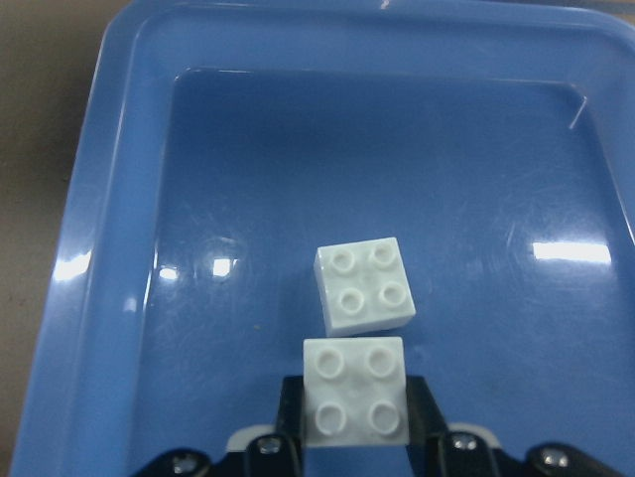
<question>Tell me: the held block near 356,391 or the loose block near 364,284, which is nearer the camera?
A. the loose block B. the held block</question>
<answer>B. the held block</answer>
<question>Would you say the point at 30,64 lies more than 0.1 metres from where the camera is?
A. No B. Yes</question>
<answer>B. Yes</answer>
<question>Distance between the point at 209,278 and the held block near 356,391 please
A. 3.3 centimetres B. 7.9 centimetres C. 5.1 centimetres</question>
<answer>B. 7.9 centimetres</answer>
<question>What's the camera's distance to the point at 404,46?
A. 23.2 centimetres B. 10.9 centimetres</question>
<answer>A. 23.2 centimetres</answer>
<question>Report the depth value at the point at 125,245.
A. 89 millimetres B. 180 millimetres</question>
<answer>B. 180 millimetres</answer>
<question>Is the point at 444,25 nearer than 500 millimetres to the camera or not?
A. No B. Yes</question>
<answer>B. Yes</answer>
